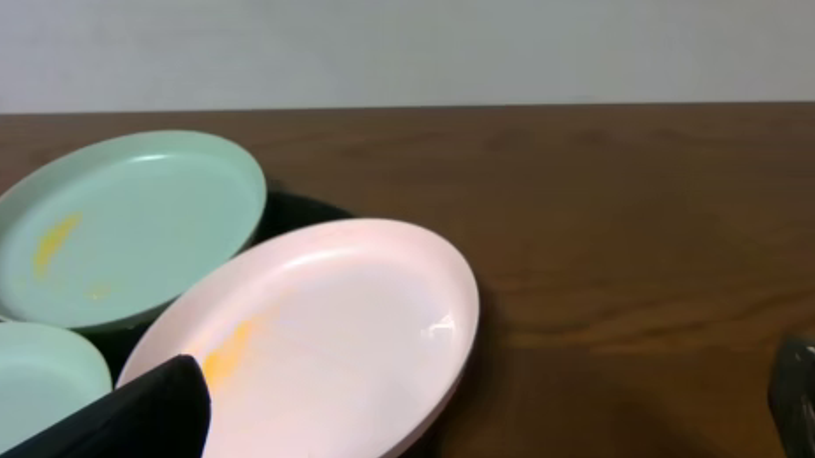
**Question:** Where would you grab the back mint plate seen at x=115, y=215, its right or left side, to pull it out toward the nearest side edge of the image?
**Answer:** left

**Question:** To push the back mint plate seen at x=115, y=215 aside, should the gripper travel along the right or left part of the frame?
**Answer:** left

